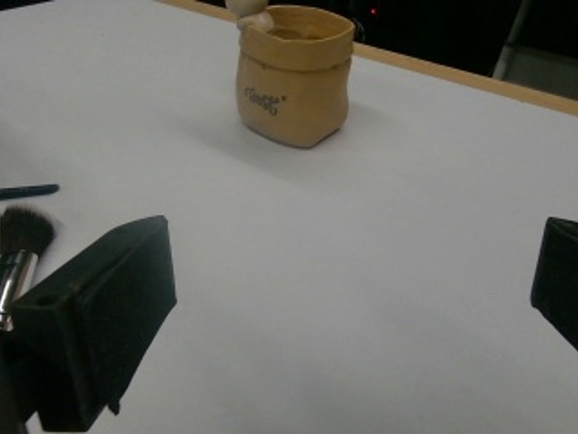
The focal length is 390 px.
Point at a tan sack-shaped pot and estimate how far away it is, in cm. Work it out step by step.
Position in the image: (297, 82)
Edge pixels: (237, 72), (345, 80)
Size in the image = √((345 − 237)² + (80 − 72)²) = 108 px
True size ≈ 7.6 cm
Distance = focal length × true size / size in the image = 390 × 7.6 / 108 = 27.4 cm
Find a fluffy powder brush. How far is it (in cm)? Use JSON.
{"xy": [17, 252], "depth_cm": 19.0}
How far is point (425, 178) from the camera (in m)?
0.266
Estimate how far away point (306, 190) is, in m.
0.250
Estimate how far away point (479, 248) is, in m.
0.217
